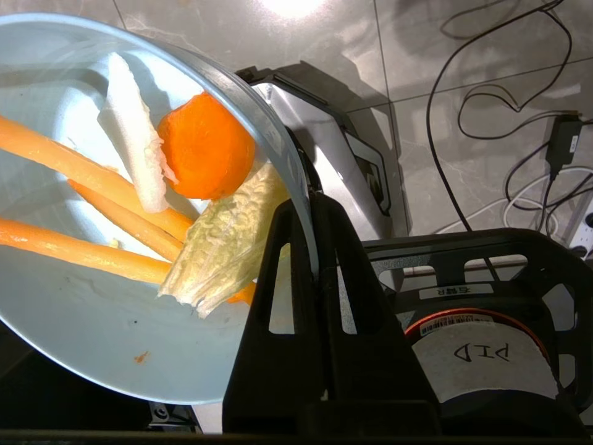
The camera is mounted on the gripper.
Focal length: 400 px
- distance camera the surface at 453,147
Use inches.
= 40.8
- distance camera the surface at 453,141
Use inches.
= 40.5
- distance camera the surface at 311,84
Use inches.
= 39.5
